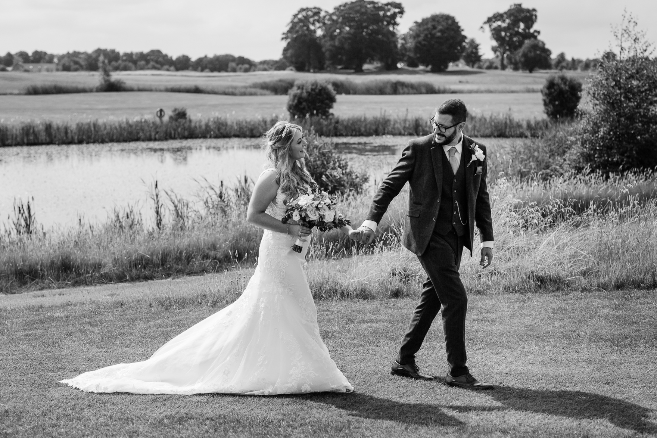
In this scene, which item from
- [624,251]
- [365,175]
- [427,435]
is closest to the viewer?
[427,435]

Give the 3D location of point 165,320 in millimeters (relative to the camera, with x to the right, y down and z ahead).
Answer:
(-1702, 1059, 6873)

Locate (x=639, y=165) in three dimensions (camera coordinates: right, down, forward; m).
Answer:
(7.57, -1.29, 15.85)

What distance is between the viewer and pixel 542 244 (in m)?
8.39

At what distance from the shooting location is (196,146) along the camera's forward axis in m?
27.7

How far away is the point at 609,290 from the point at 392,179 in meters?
4.11

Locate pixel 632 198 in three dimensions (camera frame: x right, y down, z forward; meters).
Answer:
(5.66, -0.38, 12.12)

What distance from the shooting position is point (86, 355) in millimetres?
5709

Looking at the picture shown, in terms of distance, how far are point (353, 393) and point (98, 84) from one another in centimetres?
5742

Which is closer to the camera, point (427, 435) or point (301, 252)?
point (427, 435)

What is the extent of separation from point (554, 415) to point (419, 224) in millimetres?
1575

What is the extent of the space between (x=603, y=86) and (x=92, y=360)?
1409 centimetres

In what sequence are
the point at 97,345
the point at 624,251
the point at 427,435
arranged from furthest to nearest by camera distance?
the point at 624,251 > the point at 97,345 > the point at 427,435

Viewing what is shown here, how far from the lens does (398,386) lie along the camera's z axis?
483 centimetres

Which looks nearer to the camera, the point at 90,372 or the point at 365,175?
the point at 90,372

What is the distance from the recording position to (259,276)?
4928mm

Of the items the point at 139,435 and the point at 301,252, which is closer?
the point at 139,435

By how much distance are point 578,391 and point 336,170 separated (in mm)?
10238

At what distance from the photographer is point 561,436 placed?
395 centimetres

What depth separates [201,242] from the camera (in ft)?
36.0

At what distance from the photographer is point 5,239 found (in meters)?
11.3

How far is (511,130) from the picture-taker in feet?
93.1

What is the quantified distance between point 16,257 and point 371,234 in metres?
7.39
